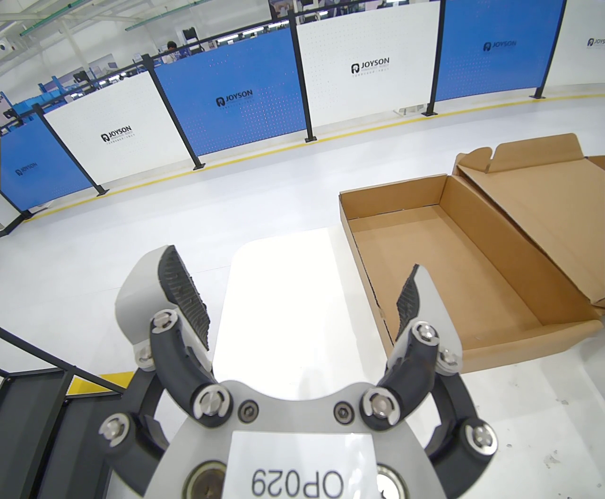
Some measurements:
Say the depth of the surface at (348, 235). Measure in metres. 0.380 metres
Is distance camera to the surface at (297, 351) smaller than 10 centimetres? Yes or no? no
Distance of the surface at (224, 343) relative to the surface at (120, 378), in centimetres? 121.2 centimetres
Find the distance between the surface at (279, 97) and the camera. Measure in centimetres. 218.3 centimetres
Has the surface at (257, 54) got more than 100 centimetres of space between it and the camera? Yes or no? yes
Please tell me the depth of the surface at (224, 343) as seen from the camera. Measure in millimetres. 323 millimetres
